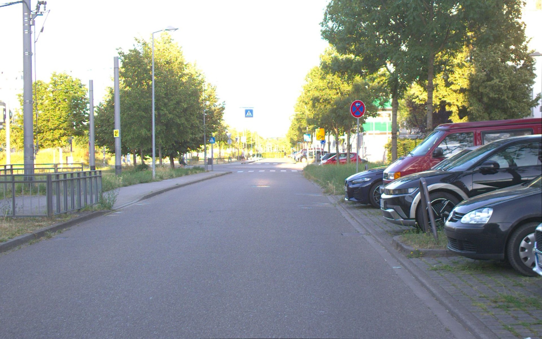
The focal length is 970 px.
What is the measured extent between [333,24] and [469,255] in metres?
25.2

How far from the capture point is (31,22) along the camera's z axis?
31.7 m

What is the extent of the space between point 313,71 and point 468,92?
13.2m

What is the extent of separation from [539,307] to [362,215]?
1265cm

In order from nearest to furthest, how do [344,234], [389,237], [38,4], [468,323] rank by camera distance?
[468,323]
[389,237]
[344,234]
[38,4]

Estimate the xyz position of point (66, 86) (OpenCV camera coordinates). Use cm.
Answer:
(-1663, -647, 7925)

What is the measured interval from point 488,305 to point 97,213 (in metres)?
14.1

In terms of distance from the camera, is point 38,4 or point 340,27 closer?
point 38,4

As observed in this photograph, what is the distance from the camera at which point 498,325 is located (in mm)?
8236

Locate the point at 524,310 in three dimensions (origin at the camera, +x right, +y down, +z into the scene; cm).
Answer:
(233, 131, 880)

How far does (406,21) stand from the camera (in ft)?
88.9

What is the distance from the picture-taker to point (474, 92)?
196 ft

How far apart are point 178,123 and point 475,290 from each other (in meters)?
52.3

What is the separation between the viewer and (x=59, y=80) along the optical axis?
79975 mm

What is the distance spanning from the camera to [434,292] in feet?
34.3

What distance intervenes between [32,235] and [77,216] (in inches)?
139

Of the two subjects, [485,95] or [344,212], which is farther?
[485,95]

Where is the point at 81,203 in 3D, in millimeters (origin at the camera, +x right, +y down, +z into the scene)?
(-4234, 833, 21842)

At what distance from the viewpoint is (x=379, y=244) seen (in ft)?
50.8

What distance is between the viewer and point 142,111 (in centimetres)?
6115

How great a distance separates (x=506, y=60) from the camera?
188 feet

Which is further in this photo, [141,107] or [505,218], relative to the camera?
[141,107]

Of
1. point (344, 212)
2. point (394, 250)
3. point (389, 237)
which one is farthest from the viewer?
point (344, 212)
